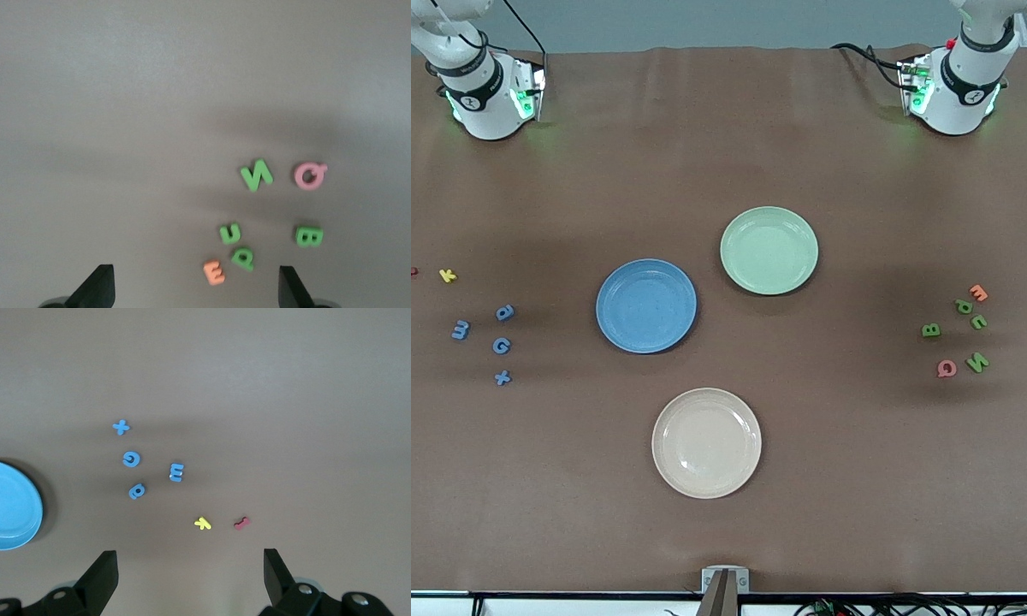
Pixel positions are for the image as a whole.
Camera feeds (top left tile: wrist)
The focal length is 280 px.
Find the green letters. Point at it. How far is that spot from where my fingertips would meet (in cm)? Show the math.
Where the fingertips would meet: at (196, 281), depth ≈ 16.4 cm
Green letters: at (256, 175), depth ≈ 33.4 cm
Ahead = object depth - fingertip depth = 33.4 - 16.4 = 17.0 cm
Right of the fingertips ≈ 6.0 cm
Down from the fingertips ≈ -6.2 cm
Straight-line distance = sqrt(ahead^2 + right^2 + down^2) = sqrt(17.0^2 + 6.0^2 + (-6.2)^2) = 19.1 cm
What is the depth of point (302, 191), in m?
0.343
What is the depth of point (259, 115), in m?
0.319
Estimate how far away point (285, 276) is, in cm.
13.9
